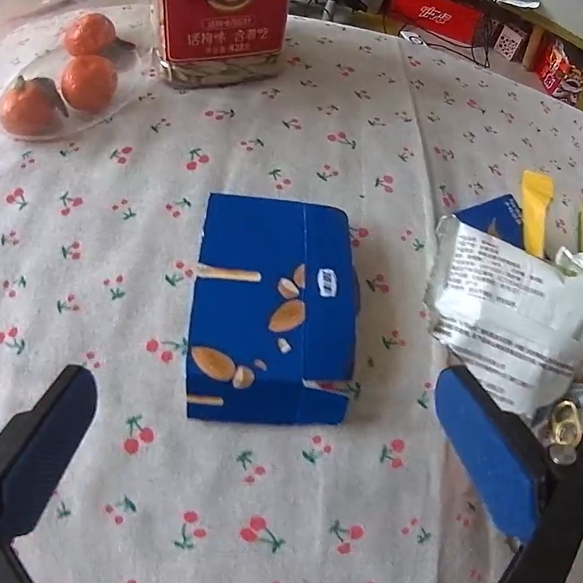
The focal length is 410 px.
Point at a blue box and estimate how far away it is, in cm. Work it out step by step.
Position in the image: (275, 288)
Edge pixels: (192, 305), (355, 319)
Size in pixels = √((355 - 192)² + (319 - 305)²) = 164 px
Physical size ≈ 6.9 cm
Depth = focal length · physical size / size in pixels = 410 · 6.9 / 164 = 17.2 cm
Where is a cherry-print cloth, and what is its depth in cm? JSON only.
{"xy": [327, 560], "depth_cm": 13.3}
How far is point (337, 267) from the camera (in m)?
0.181
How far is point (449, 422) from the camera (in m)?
0.095
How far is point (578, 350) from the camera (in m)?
0.135
